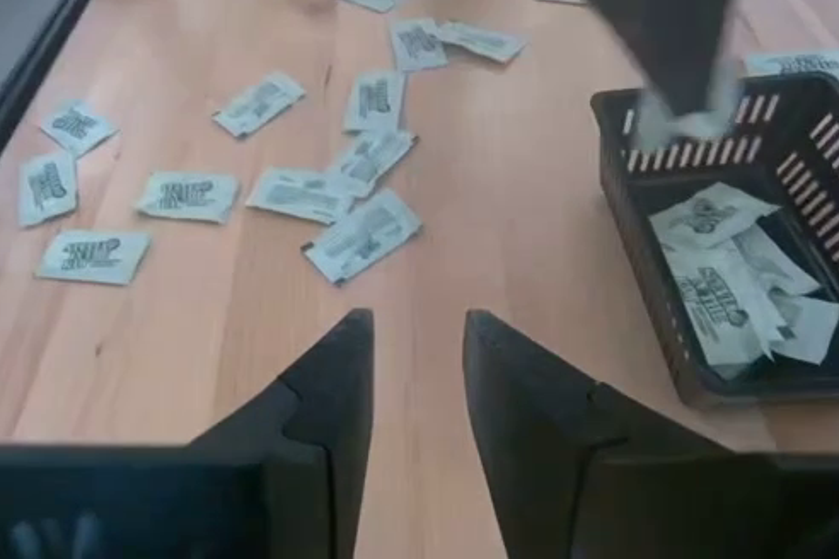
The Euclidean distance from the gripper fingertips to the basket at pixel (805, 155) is 271 millimeters.
